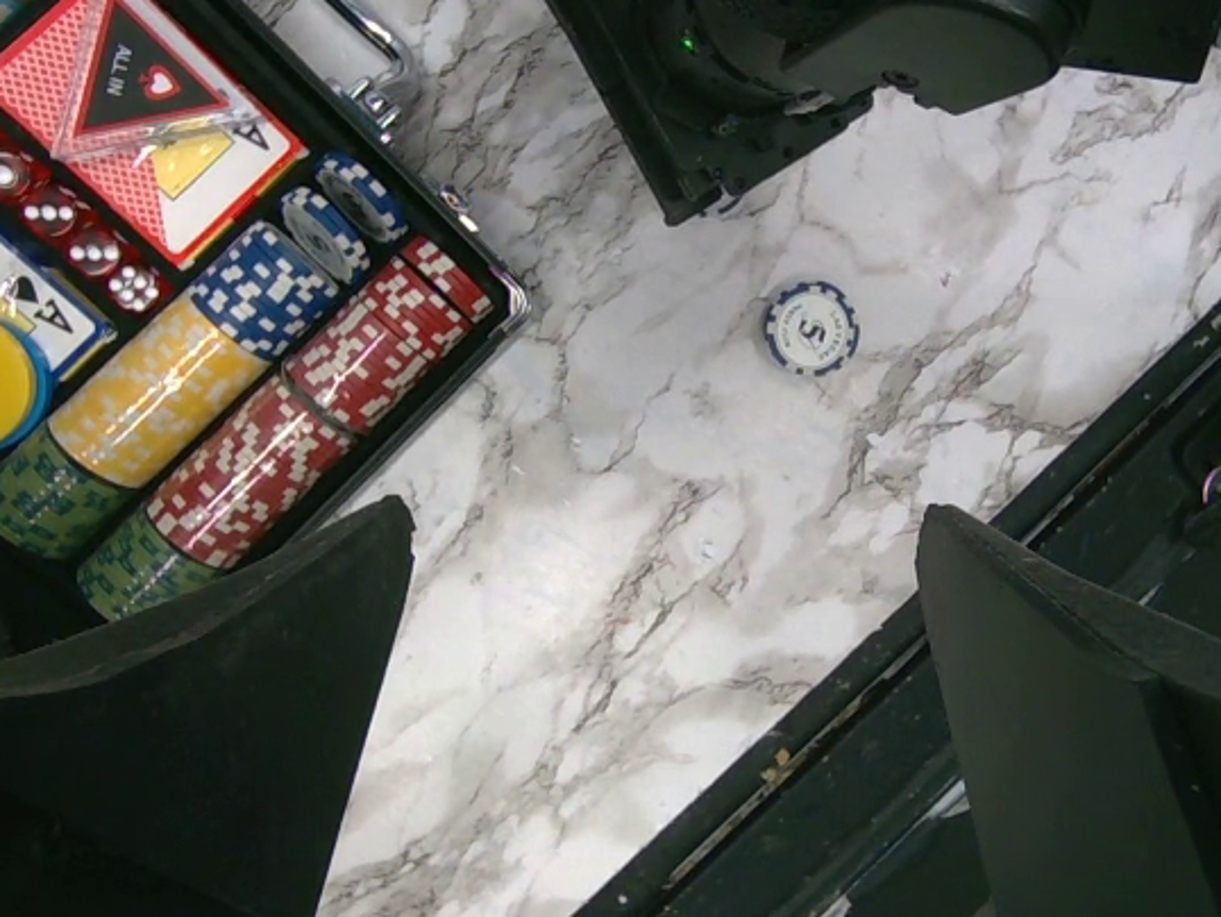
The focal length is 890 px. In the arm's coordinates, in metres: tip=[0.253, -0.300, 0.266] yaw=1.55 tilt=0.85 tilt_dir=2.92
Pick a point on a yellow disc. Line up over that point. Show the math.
Yellow disc: at (1, 368)
Where the gripper would land: (563, 431)
Error right in the image ≈ -0.200 m
Error up in the image ≈ 0.029 m
Image right, in the arm's axes = (cos(yaw), sin(yaw)) = (cos(1.55), sin(1.55)) = (0.021, 1.000)
Image up, in the arm's axes = (-sin(yaw), cos(yaw)) = (-1.000, 0.021)
Move = error right × image right + error up × image up = -0.200 × (0.021, 1.000) + 0.029 × (-1.000, 0.021) = (-0.033, -0.199) m
Target = tip + move = (0.253, -0.300) + (-0.033, -0.199) = (0.220, -0.499) m
Length of the move = √((-0.033)² + (-0.199)²) = 0.202 m
Lined up before the move (within 0.02 m)? 0.202 ≥ 0.02, so no
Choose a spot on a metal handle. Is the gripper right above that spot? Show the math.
Metal handle: at (373, 96)
Where the gripper would land: (563, 431)
Error right in the image ≈ -0.073 m
Error up in the image ≈ 0.133 m
Image right, in the arm's axes = (cos(yaw), sin(yaw)) = (cos(1.55), sin(1.55)) = (0.021, 1.000)
Image up, in the arm's axes = (-sin(yaw), cos(yaw)) = (-1.000, 0.021)
Move = error right × image right + error up × image up = -0.073 × (0.021, 1.000) + 0.133 × (-1.000, 0.021) = (-0.135, -0.070) m
Target = tip + move = (0.253, -0.300) + (-0.135, -0.070) = (0.118, -0.370) m
Length of the move = √((-0.135)² + (-0.070)²) = 0.152 m
Lined up (within 0.02 m)? 0.152 ≥ 0.02, so no
